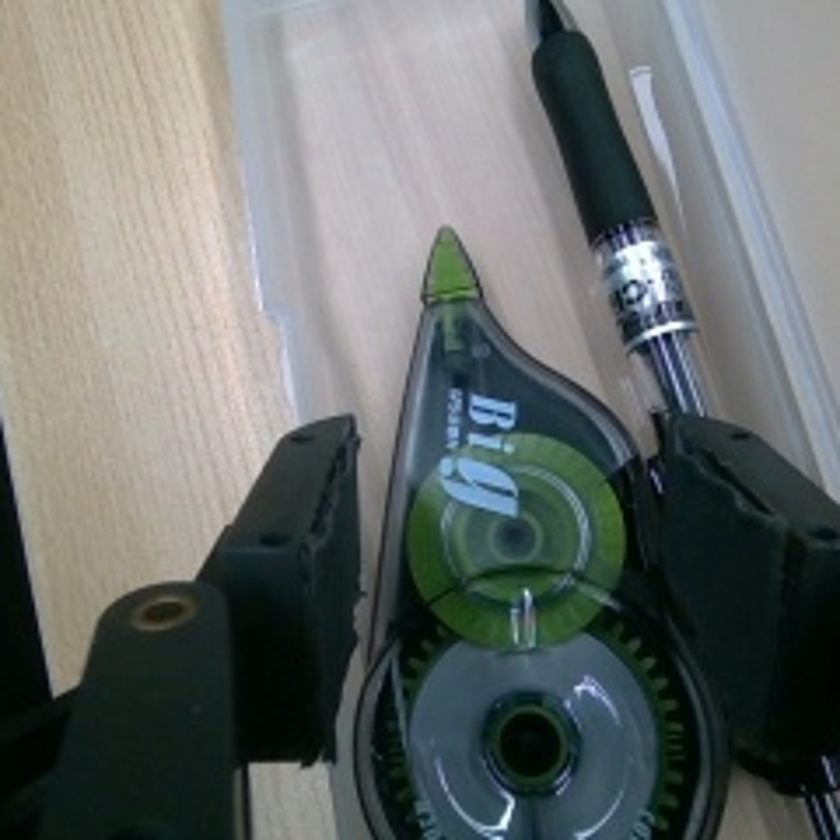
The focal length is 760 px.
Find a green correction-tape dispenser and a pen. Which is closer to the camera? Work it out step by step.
Green correction-tape dispenser: at (537, 726), depth ≈ 8.7 cm
Pen: at (635, 260), depth ≈ 12.1 cm
Comparison: 8.7 < 12.1
Closer: green correction-tape dispenser
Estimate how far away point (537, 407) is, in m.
0.096
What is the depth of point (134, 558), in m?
0.128
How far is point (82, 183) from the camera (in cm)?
14.8
